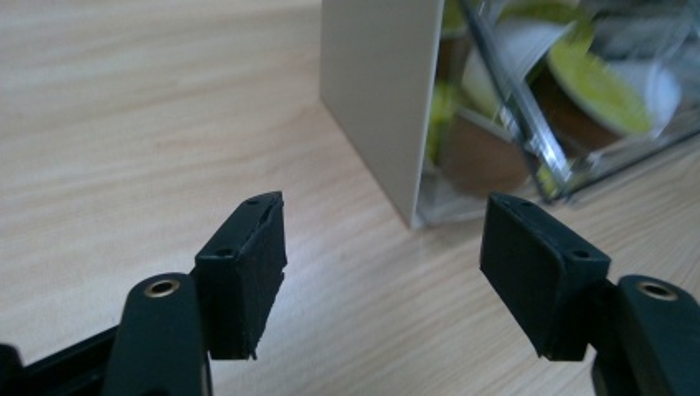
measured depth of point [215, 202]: 0.198m
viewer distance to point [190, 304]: 0.062m
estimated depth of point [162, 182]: 0.202m
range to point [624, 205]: 0.226m
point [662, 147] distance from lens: 0.148m
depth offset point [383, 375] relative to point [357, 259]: -0.031m
